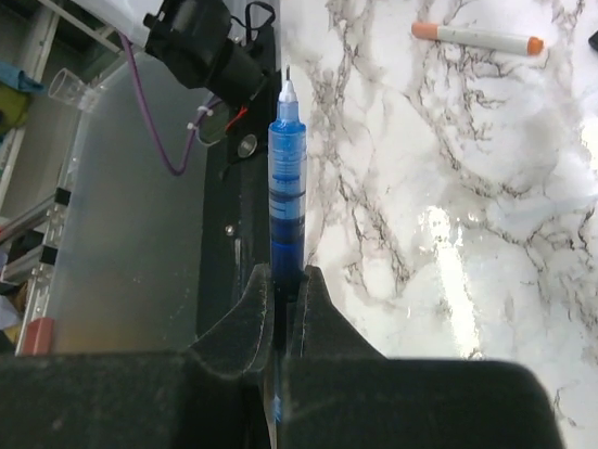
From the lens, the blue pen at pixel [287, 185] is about 10.7 cm away.
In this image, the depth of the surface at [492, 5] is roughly 35.4 cm.
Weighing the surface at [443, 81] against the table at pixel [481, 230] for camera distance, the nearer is the table at pixel [481, 230].
